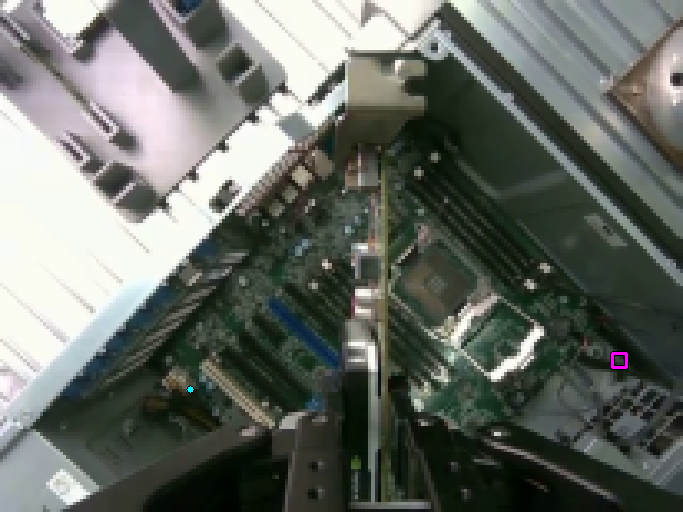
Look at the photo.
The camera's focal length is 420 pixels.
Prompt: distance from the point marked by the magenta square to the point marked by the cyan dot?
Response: 41.4 centimetres

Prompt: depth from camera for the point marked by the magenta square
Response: 41.4 centimetres

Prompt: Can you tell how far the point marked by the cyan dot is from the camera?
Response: 37.4 centimetres

